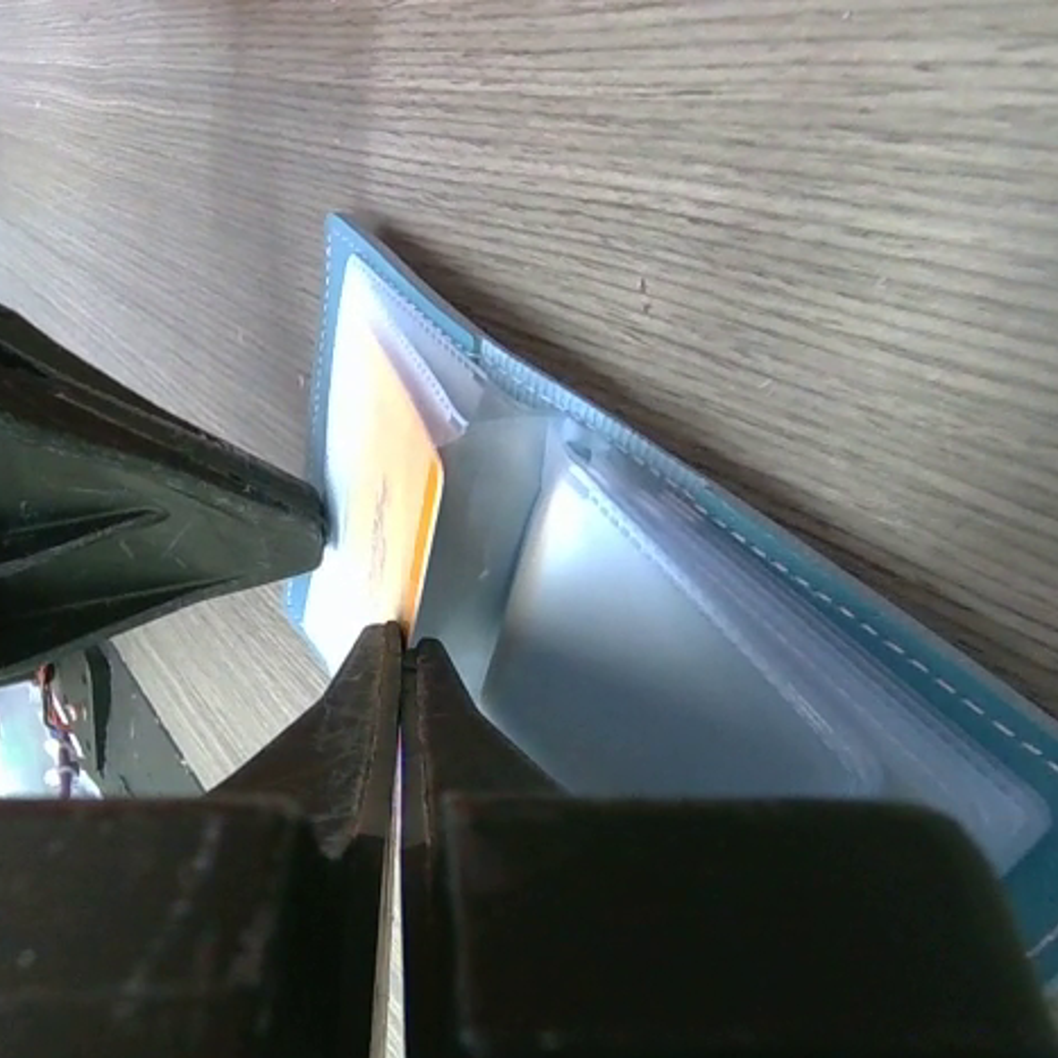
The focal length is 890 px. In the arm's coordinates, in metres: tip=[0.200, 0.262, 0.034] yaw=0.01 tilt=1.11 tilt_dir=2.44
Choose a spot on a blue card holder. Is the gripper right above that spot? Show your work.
Blue card holder: at (909, 723)
Spot straight below the gripper: (499, 627)
Error right in the picture ≈ 0.077 m
Error up in the picture ≈ 0.014 m, ignoring height (the point only appears below the landing spot because of the viewpoint)
Picture right, in the arm's axes = (cos(yaw), sin(yaw)) = (cos(0.01), sin(0.01)) = (1.000, 0.010)
Picture up, in the arm's axes = (-sin(yaw), cos(yaw)) = (-0.010, 1.000)
Move = error right × picture right + error up × picture up = 0.077 × (1.000, 0.010) + 0.014 × (-0.010, 1.000) = (0.077, 0.015) m
New position = tip + move = (0.200, 0.262) + (0.077, 0.015) = (0.277, 0.277) m
Length of the move = √(0.077² + 0.015²) = 0.078 m
Lined up (within 0.02 m)? 0.078 ≥ 0.02, so no
